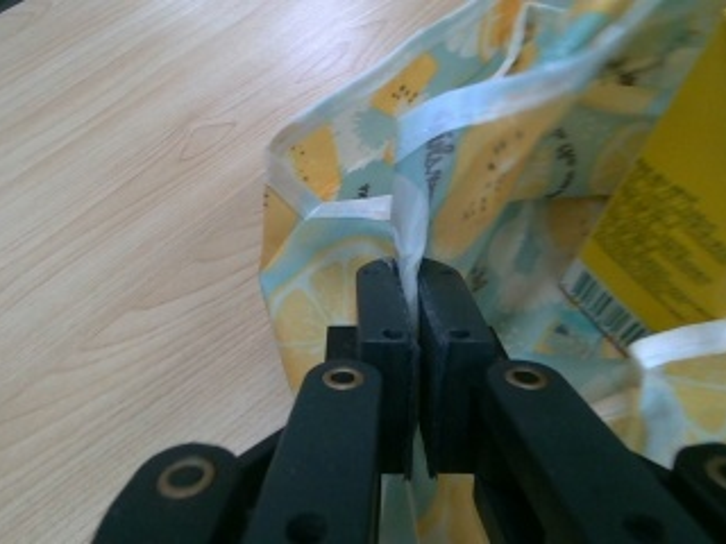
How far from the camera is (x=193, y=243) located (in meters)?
0.200

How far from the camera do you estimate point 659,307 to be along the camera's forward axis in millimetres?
136

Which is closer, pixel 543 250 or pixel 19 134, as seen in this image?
pixel 543 250

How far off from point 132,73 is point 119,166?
6.5 cm

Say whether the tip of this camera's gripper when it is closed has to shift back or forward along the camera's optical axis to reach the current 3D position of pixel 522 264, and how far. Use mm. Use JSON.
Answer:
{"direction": "forward", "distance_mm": 68}

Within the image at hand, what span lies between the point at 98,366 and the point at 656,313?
18.4cm

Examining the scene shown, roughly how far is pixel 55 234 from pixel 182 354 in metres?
0.088

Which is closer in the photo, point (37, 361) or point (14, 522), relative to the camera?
point (14, 522)

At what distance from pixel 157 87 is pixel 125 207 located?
2.97 inches

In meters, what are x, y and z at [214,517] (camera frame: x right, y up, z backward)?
(-0.015, -0.025, -0.050)

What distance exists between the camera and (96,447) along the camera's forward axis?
16.3 cm

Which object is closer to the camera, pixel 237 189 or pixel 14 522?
pixel 14 522

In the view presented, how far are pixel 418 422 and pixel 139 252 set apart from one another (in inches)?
6.10

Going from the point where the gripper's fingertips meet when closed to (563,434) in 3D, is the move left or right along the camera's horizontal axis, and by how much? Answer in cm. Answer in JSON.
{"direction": "right", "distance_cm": 1.7}

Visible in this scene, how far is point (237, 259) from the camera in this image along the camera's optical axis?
0.194 metres

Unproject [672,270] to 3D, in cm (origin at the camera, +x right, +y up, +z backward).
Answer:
(7.7, 0.0, -12.4)

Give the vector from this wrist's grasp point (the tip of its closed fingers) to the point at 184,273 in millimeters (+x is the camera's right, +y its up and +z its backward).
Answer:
(-78, 7, -80)

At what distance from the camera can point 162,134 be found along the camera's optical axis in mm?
232

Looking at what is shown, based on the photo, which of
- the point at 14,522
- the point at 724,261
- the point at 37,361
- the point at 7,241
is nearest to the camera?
the point at 724,261

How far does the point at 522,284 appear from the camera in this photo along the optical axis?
179 mm

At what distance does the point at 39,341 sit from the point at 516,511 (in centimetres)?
18.6

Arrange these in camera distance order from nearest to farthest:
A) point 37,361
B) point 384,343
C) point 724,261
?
point 384,343 < point 724,261 < point 37,361

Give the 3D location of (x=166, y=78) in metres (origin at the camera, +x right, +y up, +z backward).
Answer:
(-0.102, 0.100, -0.251)

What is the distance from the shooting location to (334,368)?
7.6cm

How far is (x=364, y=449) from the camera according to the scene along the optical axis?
0.192 feet

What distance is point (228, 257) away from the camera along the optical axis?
195 mm

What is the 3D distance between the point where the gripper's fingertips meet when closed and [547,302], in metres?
0.084
